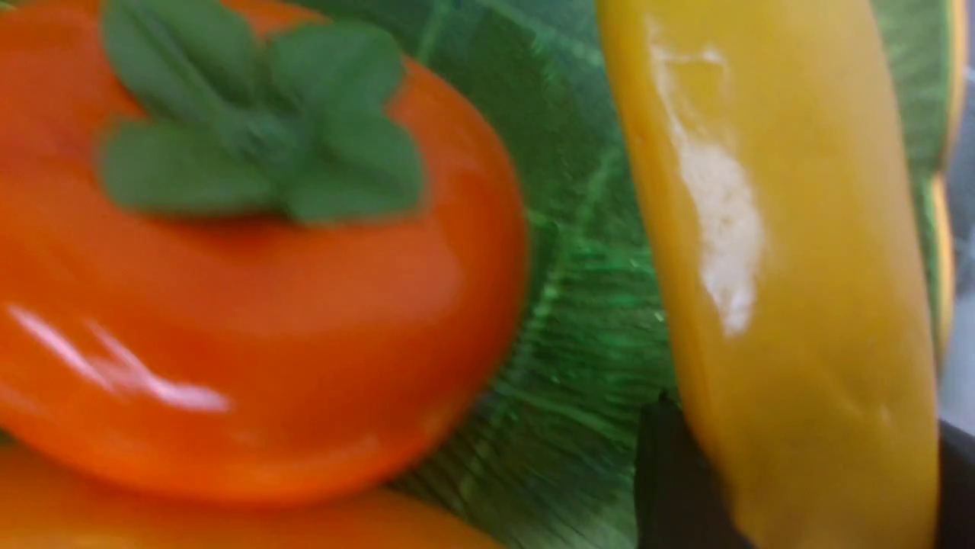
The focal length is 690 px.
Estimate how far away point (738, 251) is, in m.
0.084
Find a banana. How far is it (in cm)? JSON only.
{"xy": [792, 228], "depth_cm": 8.3}
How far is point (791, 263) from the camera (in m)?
0.084
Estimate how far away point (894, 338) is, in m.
0.086
